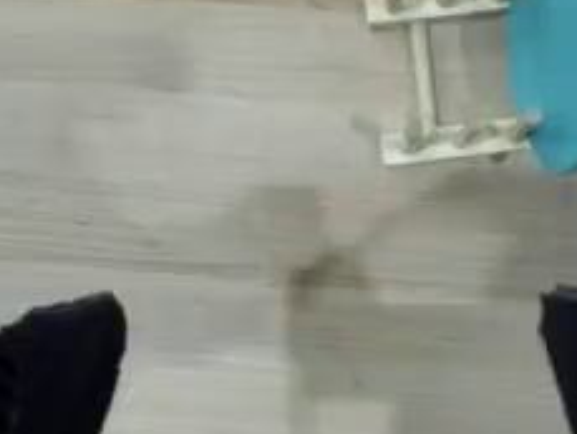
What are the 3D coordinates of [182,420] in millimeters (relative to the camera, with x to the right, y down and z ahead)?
(-53, 102, 460)

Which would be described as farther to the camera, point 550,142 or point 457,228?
point 457,228

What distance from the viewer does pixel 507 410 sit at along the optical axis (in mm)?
446

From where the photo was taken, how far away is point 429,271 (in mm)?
452

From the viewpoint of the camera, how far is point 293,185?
45.9 centimetres

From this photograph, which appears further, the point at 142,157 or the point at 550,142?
the point at 142,157

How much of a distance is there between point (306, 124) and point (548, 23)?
0.128 meters

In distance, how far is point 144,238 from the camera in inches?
18.31

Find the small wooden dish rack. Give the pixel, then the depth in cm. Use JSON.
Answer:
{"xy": [447, 71], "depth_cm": 45.3}

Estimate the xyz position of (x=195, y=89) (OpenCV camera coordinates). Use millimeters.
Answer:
(-46, -64, 466)

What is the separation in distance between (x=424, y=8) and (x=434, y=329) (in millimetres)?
155

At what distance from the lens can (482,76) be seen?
452mm

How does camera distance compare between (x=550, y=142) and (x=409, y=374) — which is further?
(x=409, y=374)

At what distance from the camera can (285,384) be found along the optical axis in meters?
0.456

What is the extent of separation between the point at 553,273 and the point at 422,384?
8.4 cm

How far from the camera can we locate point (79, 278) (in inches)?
18.39

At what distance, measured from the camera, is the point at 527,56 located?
0.418 m
